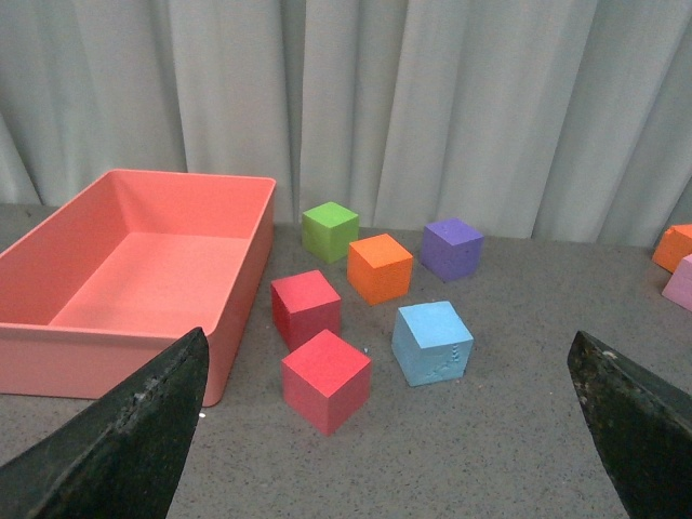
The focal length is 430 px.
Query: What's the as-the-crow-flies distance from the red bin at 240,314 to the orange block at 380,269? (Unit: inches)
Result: ~6.8 inches
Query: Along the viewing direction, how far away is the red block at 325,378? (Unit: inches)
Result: ~14.8 inches
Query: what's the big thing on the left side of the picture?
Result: an empty, open-topped pinkish-red bin
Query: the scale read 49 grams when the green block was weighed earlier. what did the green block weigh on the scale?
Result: 49 grams
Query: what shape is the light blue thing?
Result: it's a cube with flat, square-looking faces.
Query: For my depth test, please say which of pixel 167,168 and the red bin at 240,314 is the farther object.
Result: pixel 167,168
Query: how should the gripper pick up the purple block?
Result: close the fingers on two opposite flat sides and lift it straight up.
